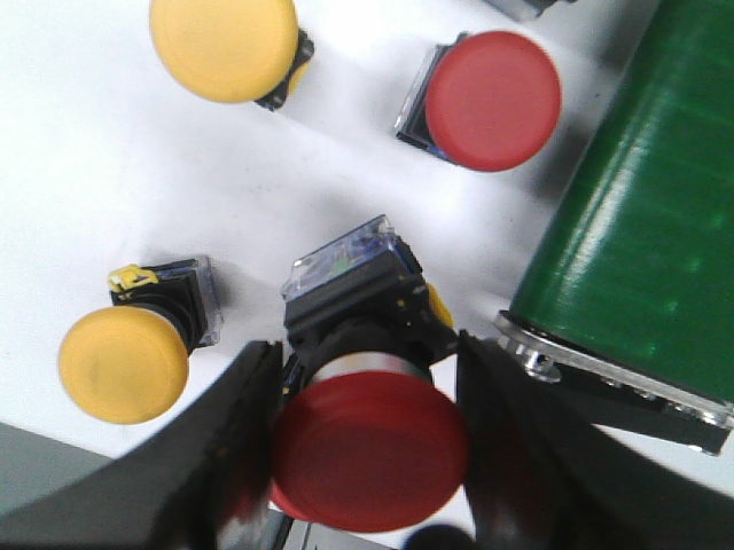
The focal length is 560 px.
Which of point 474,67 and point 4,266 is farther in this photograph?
point 4,266

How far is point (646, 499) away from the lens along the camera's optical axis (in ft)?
0.197

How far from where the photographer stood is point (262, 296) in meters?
0.249

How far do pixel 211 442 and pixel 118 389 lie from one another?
0.380 ft

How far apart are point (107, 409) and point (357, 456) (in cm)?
11.4

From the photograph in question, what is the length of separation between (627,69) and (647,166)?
0.032m

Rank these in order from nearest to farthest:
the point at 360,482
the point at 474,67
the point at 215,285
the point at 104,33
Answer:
the point at 360,482
the point at 474,67
the point at 104,33
the point at 215,285

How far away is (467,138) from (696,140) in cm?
7.2

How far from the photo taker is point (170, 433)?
0.076 meters

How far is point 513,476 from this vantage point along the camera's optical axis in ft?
0.262

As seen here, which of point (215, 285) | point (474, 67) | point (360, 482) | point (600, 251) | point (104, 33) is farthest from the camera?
point (215, 285)

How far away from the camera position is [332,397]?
0.306 ft

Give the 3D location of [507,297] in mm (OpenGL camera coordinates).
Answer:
(63, -21, -257)

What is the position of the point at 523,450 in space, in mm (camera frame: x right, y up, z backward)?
(21, -26, -75)

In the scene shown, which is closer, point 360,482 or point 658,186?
point 360,482

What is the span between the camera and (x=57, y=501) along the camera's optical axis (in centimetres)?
5.9

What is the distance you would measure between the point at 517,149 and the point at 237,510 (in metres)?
0.126

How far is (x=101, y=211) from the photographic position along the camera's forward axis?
0.771 ft

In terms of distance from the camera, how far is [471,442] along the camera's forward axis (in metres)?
0.102

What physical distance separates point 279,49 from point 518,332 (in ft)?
0.378

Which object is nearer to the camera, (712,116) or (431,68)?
(712,116)

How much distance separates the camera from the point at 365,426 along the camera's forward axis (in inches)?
3.62

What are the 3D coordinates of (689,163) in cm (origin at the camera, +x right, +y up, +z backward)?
(9.9, 2.7, -17.6)
